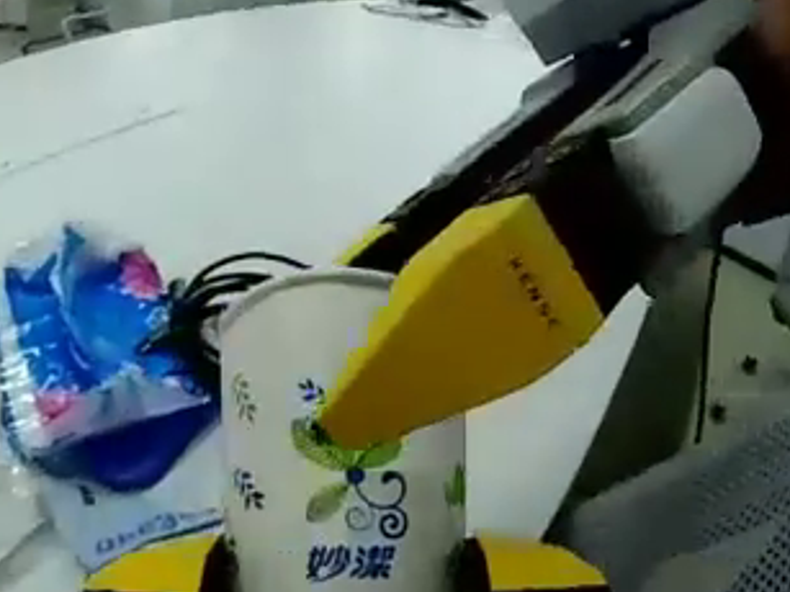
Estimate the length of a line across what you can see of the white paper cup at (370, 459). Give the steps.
Actual span ≈ 5.1 cm
Opposite edges: (225, 459), (464, 459)
Span in the image = 464 − 225 = 239 px
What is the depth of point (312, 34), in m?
1.06
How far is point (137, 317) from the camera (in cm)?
30.5
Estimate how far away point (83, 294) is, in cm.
28.7
